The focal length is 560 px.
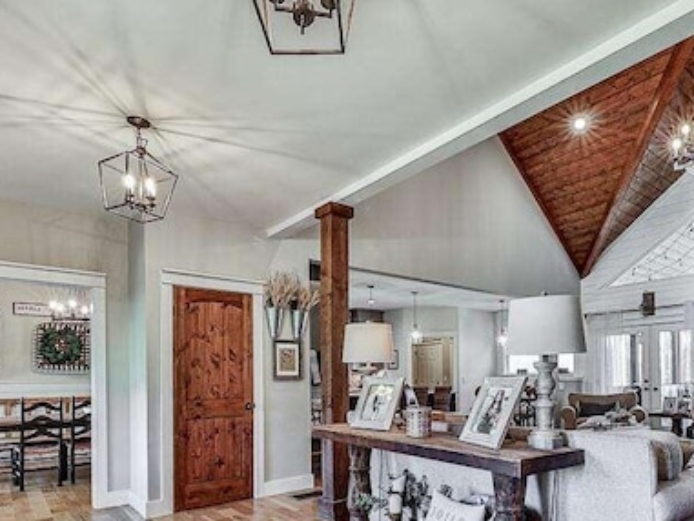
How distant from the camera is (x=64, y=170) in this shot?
3849 millimetres

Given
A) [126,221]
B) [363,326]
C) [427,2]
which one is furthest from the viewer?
[126,221]

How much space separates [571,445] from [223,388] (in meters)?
3.24

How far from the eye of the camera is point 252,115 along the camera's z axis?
10.1 ft

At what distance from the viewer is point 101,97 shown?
9.24 ft

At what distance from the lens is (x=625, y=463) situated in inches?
96.3

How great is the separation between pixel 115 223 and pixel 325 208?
211cm

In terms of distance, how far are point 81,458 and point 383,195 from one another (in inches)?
189

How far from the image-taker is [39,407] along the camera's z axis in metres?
5.79

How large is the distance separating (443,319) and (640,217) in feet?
12.5

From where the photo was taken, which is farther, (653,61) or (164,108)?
(653,61)

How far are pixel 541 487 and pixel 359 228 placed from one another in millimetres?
3633

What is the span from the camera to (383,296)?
356 inches

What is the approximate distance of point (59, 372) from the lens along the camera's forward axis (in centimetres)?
779

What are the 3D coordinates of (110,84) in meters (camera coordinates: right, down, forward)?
(-1.15, -0.85, 2.70)

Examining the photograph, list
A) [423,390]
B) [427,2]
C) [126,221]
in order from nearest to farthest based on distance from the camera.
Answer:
[427,2], [126,221], [423,390]

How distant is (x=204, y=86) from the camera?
109 inches

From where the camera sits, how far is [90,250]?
16.3 ft

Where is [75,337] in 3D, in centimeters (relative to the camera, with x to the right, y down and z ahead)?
(-396, 114, 789)

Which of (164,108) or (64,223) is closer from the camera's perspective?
(164,108)

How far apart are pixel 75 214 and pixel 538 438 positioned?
4220mm

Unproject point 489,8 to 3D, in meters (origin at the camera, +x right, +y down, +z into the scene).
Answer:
(0.54, -0.97, 2.24)

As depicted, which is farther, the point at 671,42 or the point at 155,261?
the point at 155,261
